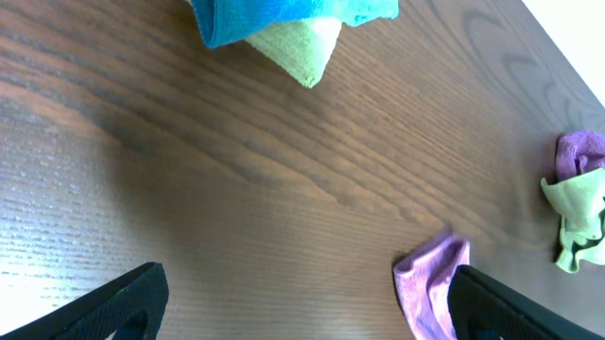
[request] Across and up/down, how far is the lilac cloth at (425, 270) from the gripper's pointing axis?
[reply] Right 12.9 centimetres, down 16.6 centimetres.
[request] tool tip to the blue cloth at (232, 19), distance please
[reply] 12.0 centimetres.
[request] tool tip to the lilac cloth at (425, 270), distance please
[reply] 27.3 centimetres.
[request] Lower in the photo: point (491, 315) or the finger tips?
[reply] Point (491, 315).
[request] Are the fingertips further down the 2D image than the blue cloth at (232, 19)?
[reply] Yes.
